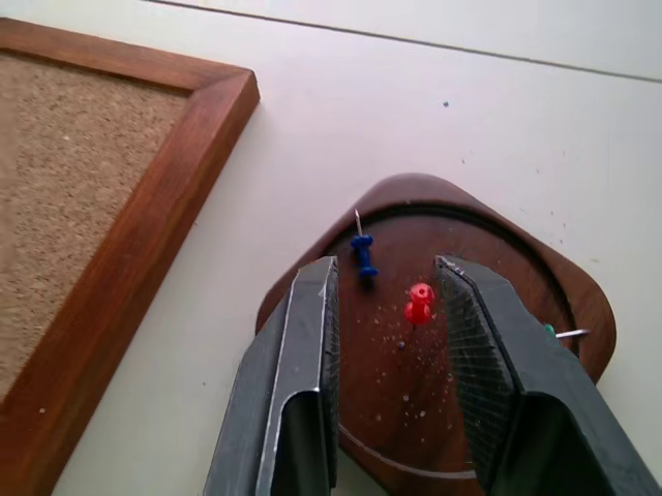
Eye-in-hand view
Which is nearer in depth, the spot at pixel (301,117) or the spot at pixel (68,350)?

spot at pixel (68,350)

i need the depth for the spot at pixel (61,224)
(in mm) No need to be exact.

145

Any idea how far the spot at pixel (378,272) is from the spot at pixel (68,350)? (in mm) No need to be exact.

101

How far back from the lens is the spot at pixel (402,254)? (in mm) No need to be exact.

143

